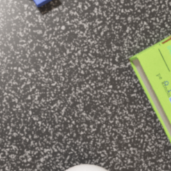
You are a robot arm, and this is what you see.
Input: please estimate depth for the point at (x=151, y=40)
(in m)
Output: 0.246 m.
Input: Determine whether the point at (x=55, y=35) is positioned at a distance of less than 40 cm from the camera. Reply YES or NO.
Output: YES.
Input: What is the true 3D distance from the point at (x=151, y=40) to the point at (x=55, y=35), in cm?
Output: 7.8 cm.
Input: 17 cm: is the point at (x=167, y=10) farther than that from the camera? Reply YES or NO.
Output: YES.
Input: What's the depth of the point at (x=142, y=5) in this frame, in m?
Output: 0.245 m.
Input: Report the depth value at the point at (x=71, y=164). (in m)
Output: 0.235 m.
